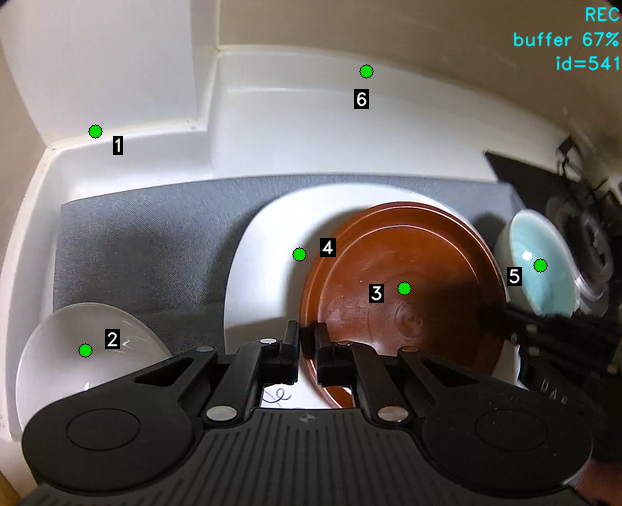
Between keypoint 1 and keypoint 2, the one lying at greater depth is keypoint 1.
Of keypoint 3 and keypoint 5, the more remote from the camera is keypoint 5.
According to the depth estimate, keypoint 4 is fifteen centimetres from the camera.
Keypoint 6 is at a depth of thirty centimetres.
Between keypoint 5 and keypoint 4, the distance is twenty-five centimetres.
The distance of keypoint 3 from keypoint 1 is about twenty-five centimetres.
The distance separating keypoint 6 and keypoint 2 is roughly forty centimetres.
